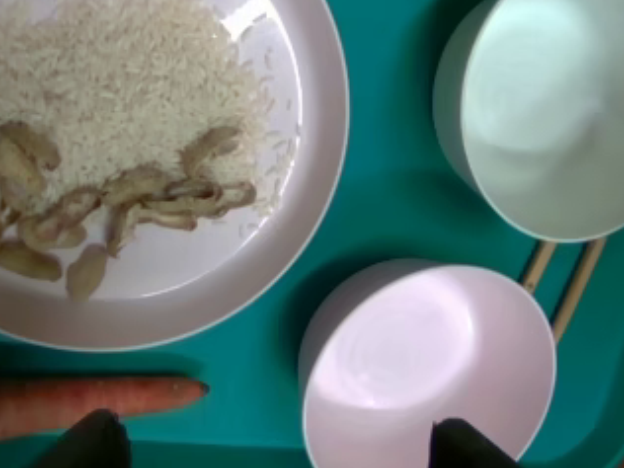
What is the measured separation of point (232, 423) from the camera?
1.005 feet

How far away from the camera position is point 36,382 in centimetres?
26.0

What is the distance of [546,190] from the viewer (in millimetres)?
307

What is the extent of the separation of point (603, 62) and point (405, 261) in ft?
0.43

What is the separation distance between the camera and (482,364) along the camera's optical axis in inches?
12.53

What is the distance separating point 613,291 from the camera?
0.36m

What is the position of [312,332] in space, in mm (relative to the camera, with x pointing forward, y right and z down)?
(284, 0, 43)

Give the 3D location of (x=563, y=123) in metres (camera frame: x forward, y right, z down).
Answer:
(0.312, 0.120, -0.053)

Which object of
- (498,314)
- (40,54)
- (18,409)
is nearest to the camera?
(40,54)

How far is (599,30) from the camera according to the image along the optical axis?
0.961 ft

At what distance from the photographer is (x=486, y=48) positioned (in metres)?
0.29

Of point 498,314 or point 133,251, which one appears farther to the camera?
point 498,314

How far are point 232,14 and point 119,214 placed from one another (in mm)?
90

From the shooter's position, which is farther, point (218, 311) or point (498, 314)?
point (498, 314)

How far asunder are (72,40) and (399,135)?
0.477ft

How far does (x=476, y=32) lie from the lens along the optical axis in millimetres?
243

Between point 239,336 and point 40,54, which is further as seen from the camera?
point 239,336

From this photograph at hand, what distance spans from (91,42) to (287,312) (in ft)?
0.48

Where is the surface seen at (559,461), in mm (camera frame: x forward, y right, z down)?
(377, 142, 130)

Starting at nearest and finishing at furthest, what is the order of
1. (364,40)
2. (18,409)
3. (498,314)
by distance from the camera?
(18,409), (364,40), (498,314)

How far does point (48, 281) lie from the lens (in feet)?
0.84

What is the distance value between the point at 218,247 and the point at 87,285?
5.6cm

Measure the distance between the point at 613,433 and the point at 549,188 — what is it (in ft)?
0.53
